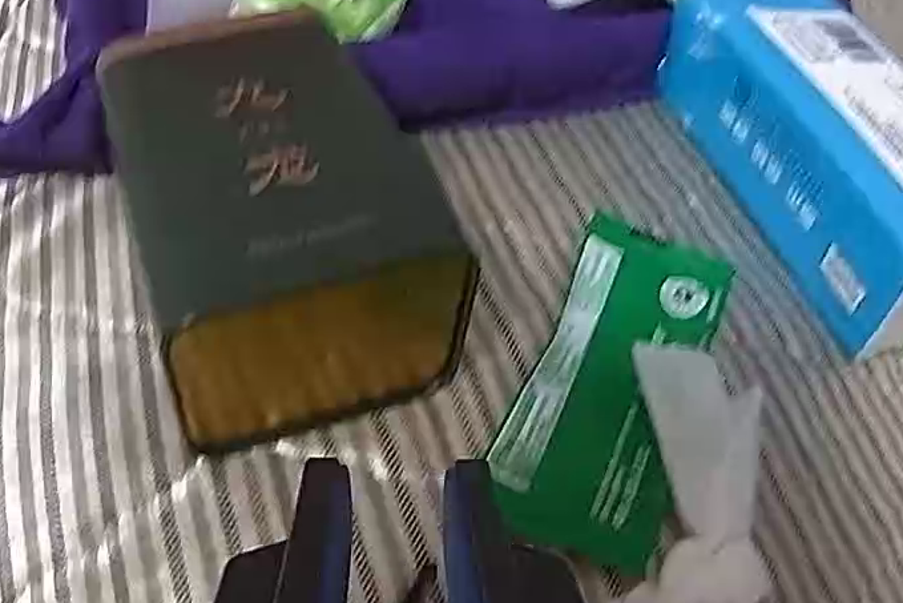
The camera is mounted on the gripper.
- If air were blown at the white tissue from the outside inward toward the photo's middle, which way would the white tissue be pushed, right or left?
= left
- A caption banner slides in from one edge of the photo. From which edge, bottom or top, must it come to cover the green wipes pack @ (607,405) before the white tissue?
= top
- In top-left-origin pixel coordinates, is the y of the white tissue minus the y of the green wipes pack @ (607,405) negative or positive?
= positive
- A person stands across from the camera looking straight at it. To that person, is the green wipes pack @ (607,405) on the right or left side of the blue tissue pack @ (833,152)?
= right
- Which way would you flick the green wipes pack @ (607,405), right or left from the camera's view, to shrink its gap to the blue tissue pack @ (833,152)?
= right
